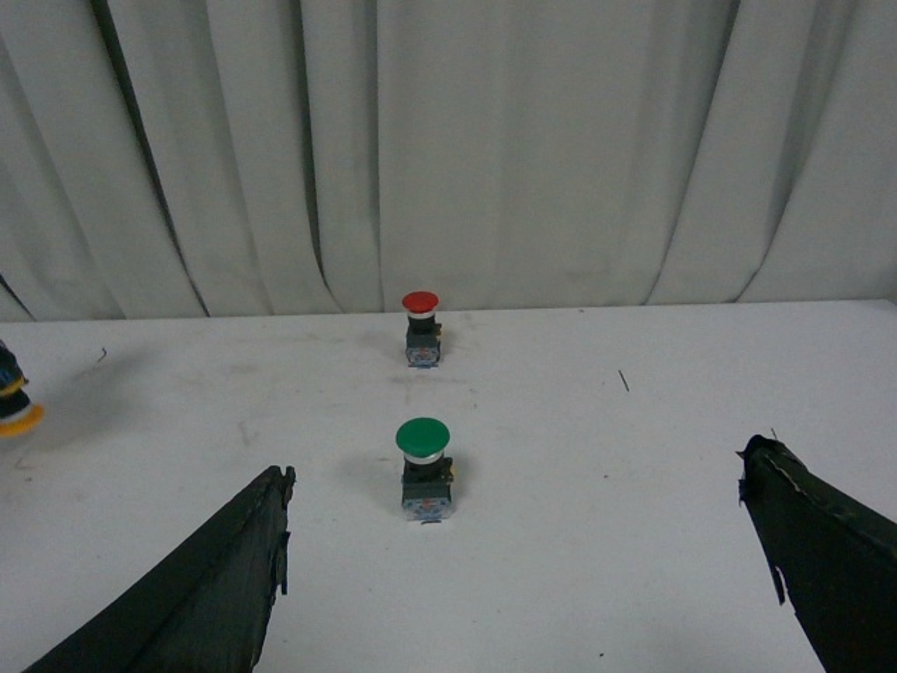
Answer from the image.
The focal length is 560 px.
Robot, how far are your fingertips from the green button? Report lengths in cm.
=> 29.4 centimeters.
